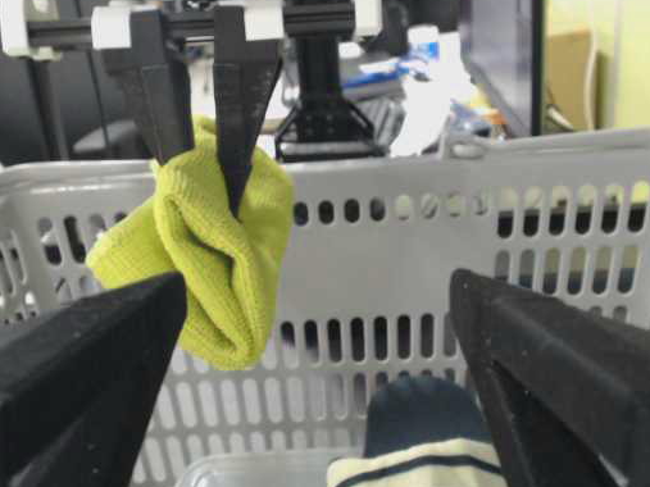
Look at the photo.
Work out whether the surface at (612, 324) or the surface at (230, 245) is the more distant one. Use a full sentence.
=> Of the surface at (612, 324) and the surface at (230, 245), the one with the larger depth is the surface at (230, 245).
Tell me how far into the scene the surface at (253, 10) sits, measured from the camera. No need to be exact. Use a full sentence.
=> Measured from the camera, the surface at (253, 10) is 29 cm away.
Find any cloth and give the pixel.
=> (218, 249)
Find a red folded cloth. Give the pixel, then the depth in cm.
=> I can't see the red folded cloth here.
